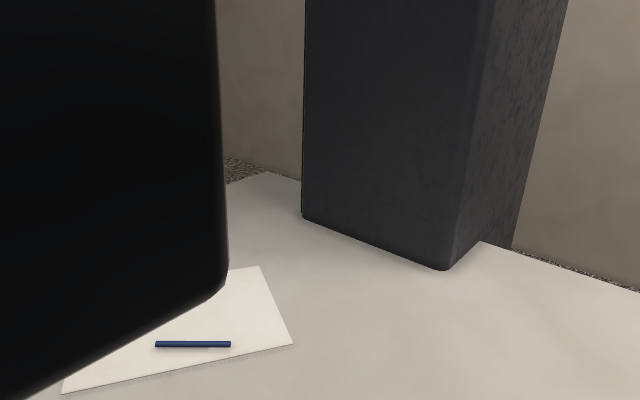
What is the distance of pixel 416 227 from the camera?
1.12 meters

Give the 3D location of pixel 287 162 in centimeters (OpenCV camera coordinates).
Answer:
(-30.0, -34.6, 401.6)

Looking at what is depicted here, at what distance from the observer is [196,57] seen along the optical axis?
0.836 feet

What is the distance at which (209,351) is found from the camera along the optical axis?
2.680ft

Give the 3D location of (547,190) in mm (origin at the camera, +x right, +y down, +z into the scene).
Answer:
(1391, -58, 2659)

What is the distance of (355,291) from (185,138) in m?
0.81

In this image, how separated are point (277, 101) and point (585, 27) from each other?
238.0cm

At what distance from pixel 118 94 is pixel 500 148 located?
3.742 feet

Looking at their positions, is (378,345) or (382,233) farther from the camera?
(382,233)

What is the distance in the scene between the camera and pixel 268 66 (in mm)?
3831

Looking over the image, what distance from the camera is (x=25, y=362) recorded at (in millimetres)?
225

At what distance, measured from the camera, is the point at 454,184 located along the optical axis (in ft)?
3.37

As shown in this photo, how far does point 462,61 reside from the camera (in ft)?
3.06

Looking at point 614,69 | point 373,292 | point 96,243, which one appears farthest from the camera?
point 614,69

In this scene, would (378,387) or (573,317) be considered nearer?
(378,387)

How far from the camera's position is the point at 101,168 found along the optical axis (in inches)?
9.00

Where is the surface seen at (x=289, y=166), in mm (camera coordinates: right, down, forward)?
(-281, -309, 4014)

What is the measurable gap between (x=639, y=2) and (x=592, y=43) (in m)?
0.25

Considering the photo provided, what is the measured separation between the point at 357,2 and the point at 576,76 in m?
1.90

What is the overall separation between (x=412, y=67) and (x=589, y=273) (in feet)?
7.51

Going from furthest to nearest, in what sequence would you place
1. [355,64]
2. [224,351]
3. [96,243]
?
1. [355,64]
2. [224,351]
3. [96,243]

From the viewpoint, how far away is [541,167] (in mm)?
2644

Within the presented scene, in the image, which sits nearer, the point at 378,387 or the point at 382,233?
the point at 378,387
